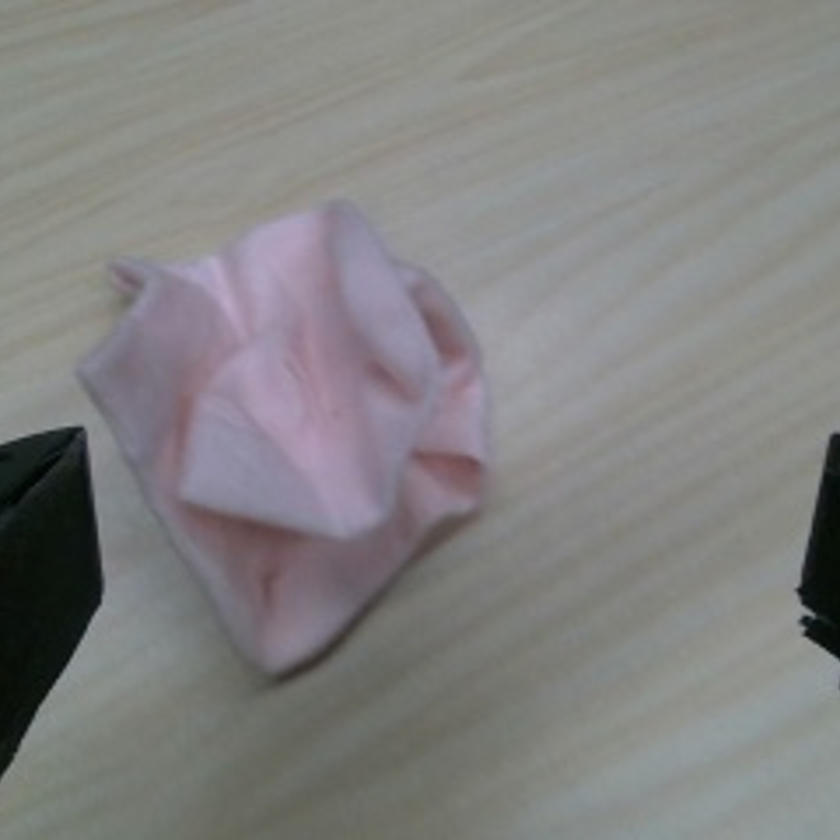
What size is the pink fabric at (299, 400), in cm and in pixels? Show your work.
Actual span: about 8.2 cm
Opposite edges: (211, 257), (400, 564)
Span in pixels = sqrt((400 - 211)^2 + (564 - 257)^2) = 361 px
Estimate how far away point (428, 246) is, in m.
0.185
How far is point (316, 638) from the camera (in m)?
0.146
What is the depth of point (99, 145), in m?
0.193
